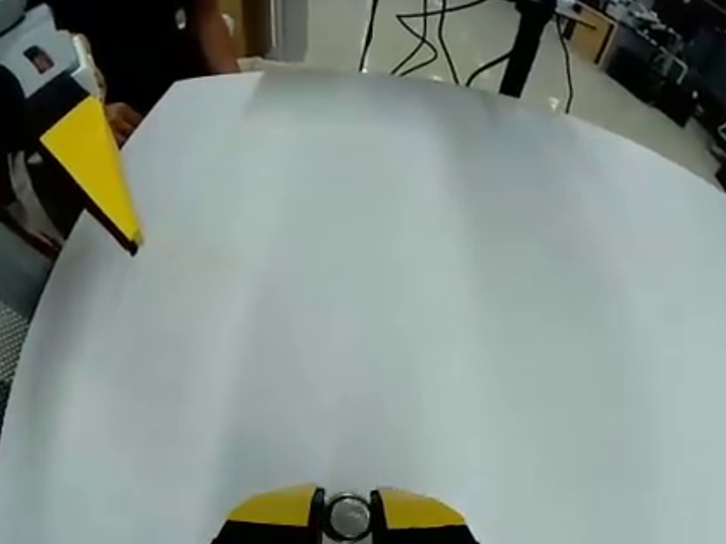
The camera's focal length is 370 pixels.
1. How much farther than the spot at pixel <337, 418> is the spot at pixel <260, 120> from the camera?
5.4 inches
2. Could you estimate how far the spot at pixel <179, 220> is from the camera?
8.6 inches
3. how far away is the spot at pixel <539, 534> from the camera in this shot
5.0 inches
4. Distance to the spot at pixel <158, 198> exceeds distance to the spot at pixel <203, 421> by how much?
3.3 inches
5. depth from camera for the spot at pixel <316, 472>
5.5 inches
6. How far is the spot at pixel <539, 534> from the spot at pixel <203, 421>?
6.7 inches
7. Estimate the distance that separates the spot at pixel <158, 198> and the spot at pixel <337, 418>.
7.7 inches
